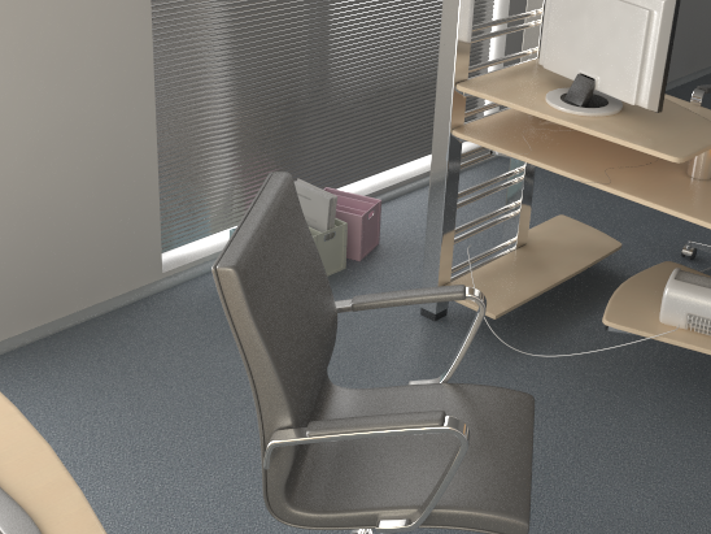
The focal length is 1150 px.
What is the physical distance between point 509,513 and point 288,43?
8.37 feet

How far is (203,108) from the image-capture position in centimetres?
423

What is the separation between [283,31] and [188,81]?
46 centimetres

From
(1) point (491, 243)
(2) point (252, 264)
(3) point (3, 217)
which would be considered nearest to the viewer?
(2) point (252, 264)

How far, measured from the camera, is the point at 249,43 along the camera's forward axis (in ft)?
14.1

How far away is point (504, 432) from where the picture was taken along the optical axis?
102 inches

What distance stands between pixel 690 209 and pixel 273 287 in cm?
149

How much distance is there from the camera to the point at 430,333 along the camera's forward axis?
4.05 m

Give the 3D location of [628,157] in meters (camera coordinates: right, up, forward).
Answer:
(0.88, 0.35, 3.63)

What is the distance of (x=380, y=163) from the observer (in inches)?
200

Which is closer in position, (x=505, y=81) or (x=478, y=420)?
(x=478, y=420)

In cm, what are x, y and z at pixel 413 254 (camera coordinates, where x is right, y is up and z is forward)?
(23, 5, 460)

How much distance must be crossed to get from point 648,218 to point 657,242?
24 cm

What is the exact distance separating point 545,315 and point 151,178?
149cm

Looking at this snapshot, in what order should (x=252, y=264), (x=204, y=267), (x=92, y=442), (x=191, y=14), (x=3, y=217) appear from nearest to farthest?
1. (x=252, y=264)
2. (x=92, y=442)
3. (x=3, y=217)
4. (x=191, y=14)
5. (x=204, y=267)

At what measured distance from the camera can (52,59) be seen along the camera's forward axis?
362cm

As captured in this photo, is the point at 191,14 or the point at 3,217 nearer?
the point at 3,217

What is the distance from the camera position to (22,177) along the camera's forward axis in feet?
12.1

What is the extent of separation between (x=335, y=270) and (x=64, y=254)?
102 cm

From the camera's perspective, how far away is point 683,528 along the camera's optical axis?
314 cm

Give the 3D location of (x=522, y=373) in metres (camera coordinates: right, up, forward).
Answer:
(0.56, -0.36, 3.83)

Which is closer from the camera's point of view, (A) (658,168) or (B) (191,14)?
(A) (658,168)

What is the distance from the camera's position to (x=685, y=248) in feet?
15.2
